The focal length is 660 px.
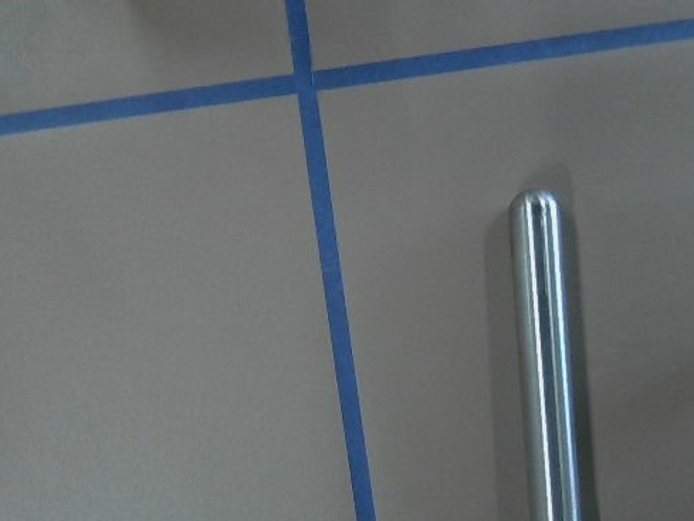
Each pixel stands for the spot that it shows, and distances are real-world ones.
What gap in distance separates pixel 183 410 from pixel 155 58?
17.7 cm

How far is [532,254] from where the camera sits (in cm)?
31.3

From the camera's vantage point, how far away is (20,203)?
33.8 centimetres

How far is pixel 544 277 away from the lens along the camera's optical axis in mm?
312

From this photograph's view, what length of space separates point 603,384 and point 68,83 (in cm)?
30.8

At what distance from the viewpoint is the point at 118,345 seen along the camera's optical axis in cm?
34.0

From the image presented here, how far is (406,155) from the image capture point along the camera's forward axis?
1.082ft

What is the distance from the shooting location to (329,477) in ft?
1.113

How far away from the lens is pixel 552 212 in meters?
0.311

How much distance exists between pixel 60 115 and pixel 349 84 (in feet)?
0.474

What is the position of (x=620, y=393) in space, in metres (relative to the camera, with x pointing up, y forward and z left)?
(-0.068, 0.332, -0.140)

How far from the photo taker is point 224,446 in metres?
0.340

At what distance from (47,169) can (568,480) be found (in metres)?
0.300

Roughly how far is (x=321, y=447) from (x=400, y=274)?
98 mm

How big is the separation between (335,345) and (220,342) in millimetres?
59

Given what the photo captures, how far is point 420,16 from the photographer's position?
1.070 feet

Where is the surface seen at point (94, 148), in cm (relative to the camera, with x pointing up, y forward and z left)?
(5.6, 33.5, 12.6)

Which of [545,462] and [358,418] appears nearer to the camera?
[545,462]

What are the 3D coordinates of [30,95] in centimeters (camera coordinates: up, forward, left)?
(8.2, 33.5, 15.7)
